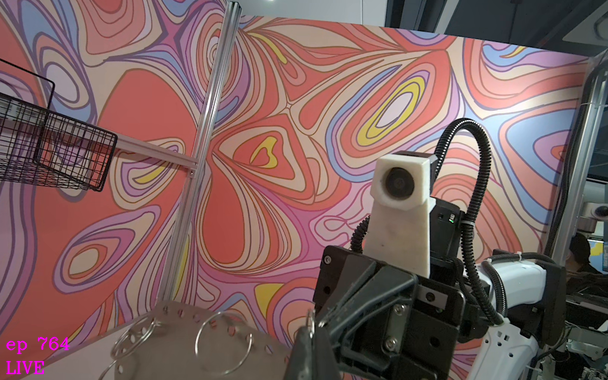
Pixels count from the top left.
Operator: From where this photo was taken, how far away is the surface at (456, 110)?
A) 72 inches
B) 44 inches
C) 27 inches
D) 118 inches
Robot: C) 27 inches
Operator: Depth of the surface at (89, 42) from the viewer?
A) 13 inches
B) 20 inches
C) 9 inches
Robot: B) 20 inches
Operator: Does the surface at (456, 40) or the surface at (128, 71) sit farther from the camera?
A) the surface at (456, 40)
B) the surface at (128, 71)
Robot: A) the surface at (456, 40)
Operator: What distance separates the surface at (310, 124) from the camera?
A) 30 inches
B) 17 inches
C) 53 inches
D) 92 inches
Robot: A) 30 inches
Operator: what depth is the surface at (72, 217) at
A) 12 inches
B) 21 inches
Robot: B) 21 inches
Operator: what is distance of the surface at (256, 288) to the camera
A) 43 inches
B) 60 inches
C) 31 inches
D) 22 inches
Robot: C) 31 inches
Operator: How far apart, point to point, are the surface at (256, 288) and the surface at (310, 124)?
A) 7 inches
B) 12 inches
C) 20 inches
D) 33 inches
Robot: C) 20 inches
